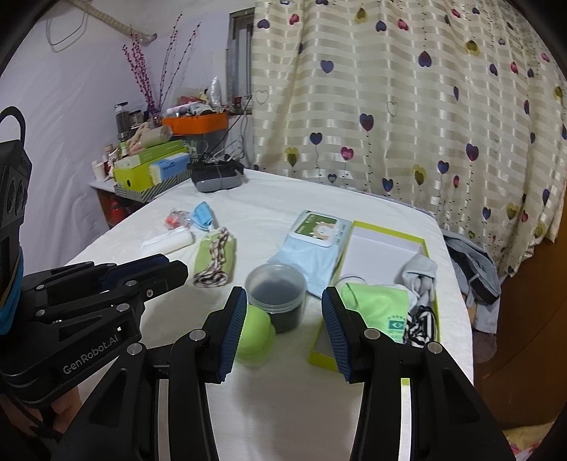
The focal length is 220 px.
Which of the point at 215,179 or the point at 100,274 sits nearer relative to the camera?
the point at 100,274

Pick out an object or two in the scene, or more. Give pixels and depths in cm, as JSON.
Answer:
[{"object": "green cloth", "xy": [379, 307], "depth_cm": 20.3}, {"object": "yellow-green box", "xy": [388, 233], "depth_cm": 38.8}, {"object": "striped sock", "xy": [424, 325], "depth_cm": 21.2}, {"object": "lidded jar", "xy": [276, 296], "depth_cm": 23.4}, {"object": "green lid", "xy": [253, 335], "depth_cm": 18.9}]

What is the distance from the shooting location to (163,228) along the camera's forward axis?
1.424 feet

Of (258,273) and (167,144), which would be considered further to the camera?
(167,144)

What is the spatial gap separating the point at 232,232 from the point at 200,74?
0.919 metres

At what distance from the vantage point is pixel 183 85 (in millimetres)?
849

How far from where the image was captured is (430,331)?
20.3 cm

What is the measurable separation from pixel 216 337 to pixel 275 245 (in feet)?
1.044

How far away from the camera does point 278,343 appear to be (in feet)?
0.787

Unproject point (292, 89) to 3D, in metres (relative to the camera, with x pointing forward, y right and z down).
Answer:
(0.628, 0.034, -0.513)

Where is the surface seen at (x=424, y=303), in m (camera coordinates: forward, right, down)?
(0.240, 0.192, 0.088)

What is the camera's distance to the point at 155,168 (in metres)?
0.593

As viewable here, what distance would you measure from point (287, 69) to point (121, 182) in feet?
2.271

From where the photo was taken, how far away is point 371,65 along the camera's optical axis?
1.646 ft

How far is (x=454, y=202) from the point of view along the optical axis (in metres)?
0.645

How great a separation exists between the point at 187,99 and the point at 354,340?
3.469 ft

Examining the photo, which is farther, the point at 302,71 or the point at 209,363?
the point at 302,71

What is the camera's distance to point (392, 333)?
18.4 cm
